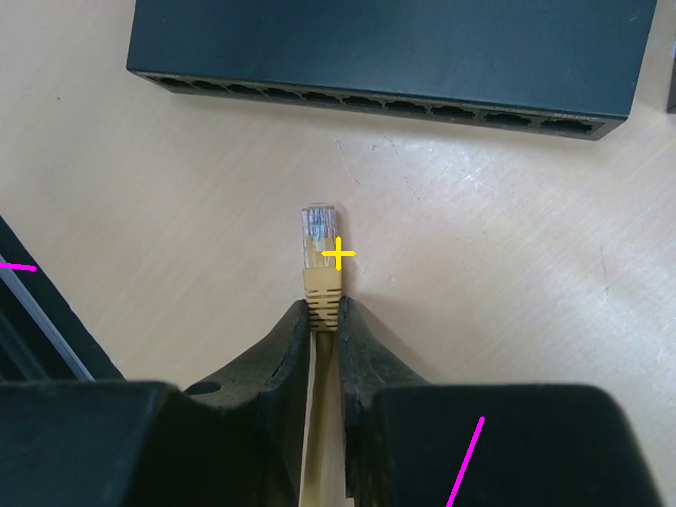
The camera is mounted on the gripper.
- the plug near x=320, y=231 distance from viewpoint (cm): 14.3
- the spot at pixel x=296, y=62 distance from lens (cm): 13.1
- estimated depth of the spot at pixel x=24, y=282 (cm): 19.7
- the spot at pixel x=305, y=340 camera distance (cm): 11.7
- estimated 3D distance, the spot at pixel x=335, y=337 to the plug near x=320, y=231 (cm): 3.7
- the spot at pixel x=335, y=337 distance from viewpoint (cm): 14.5
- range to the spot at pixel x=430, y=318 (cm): 14.3
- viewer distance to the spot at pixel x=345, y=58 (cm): 12.6
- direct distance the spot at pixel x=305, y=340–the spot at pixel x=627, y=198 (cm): 10.6
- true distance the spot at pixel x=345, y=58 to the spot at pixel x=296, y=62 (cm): 1.6
